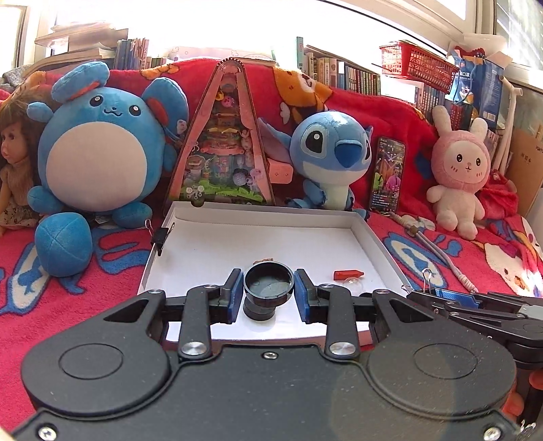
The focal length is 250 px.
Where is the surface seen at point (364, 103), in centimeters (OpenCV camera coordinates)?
(20.3, -23.4, 47.8)

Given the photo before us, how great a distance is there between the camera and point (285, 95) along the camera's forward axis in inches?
16.76

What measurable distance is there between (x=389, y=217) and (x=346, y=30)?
1.685 feet

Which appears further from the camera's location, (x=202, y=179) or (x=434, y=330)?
(x=202, y=179)

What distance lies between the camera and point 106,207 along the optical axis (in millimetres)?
301

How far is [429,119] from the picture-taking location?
0.53 meters

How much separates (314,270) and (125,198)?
0.907 feet

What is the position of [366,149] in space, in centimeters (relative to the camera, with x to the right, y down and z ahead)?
(15.6, -10.4, 38.2)

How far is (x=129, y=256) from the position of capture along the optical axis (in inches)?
11.15

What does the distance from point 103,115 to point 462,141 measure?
2.252 ft

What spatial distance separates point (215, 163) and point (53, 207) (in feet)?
0.84

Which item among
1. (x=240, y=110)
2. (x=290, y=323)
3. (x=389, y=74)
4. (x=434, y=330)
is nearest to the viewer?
(x=434, y=330)

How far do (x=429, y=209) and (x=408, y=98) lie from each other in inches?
10.77

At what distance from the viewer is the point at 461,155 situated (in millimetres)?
447

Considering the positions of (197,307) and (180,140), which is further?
(180,140)

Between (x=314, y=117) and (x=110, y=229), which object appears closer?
(x=110, y=229)

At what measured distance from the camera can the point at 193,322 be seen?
7.3 cm

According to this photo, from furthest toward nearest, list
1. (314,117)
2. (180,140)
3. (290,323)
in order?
(314,117), (180,140), (290,323)

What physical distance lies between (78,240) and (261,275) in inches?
8.83

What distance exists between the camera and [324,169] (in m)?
0.38

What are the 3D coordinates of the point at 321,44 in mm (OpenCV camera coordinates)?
(113, -371, 460)

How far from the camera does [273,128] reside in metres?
0.41

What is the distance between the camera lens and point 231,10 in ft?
1.61
